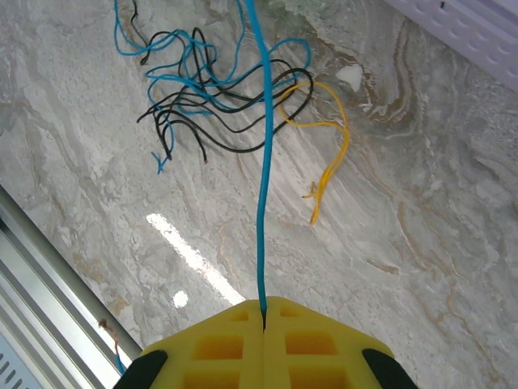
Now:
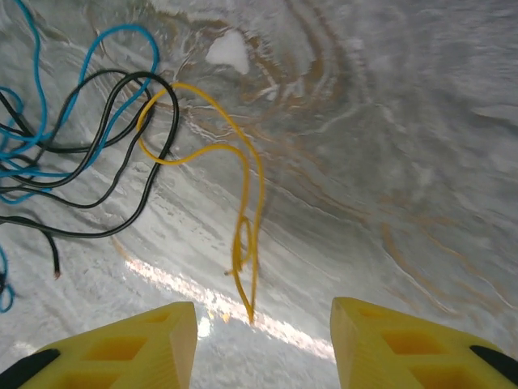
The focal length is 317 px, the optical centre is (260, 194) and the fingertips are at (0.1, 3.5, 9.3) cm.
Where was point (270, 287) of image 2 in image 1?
[322, 216]
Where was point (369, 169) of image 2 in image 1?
[405, 169]
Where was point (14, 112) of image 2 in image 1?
[209, 61]
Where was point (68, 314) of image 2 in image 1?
[189, 191]
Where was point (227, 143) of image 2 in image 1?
[329, 125]
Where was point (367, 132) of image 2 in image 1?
[413, 148]
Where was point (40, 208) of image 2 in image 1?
[198, 123]
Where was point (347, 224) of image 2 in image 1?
[381, 195]
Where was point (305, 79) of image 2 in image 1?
[389, 106]
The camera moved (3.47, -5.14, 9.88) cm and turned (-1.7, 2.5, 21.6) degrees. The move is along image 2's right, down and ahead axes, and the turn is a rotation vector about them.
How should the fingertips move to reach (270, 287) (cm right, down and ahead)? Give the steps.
Match in image 1: (322, 216)
Lens distortion: small
With the camera's turn undone = (322, 216) rotated by (1.7, -2.5, -21.6) degrees = (310, 185)
Shift in y = 185 − 287 = -102 px
Pixels from centre = 185 − 194 = -9 px
Depth = (focal length × move down − pixels from centre × move ahead) ÷ shift = (317 × (-5.14) − (-9) × 9.88) ÷ (-102) = (-1629.38 − (-88.92)) ÷ (-102) = -1540.46 ÷ (-102) = 15.1 cm
Right of the camera = (x − centre x) × depth ÷ focal length = (270 − 260) × 15.1 ÷ 317 = 0.5 cm
Down from the camera = (y − centre y) × depth ÷ focal length = (287 − 194) × 15.1 ÷ 317 = 4.4 cm
From the fingertips = (right, down, depth) − fingertips = (0.5, 4.4, 15.1) − (0.1, 3.5, 9.3) = (0.4, 0.9, 5.8) cm
Would closing now pinch that exact spot? no
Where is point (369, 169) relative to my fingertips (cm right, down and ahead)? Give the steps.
Match in image 1: (405, 169)
Lens distortion: small
With the camera's turn undone = (405, 169) rotated by (1.7, -2.5, -21.6) degrees = (369, 112)
Shift in y = 112 − 169 = -57 px
Pixels from centre = 112 − 194 = -82 px
Depth = (focal length × move down − pixels from centre × move ahead) ÷ shift = (317 × (-5.14) − (-82) × 9.88) ÷ (-57) = (-1629.38 − (-810.16)) ÷ (-57) = -819.22 ÷ (-57) = 14.4 cm
Right of the camera = (x − centre x) × depth ÷ focal length = (369 − 260) × 14.4 ÷ 317 = 5.0 cm
Down from the camera = (y − centre y) × depth ÷ focal length = (169 − 194) × 14.4 ÷ 317 = -1.1 cm
From the fingertips = (right, down, depth) − fingertips = (5.0, -1.1, 14.4) − (0.1, 3.5, 9.3) = (4.9, -4.6, 5.1) cm
Would closing now pinch that exact spot? no
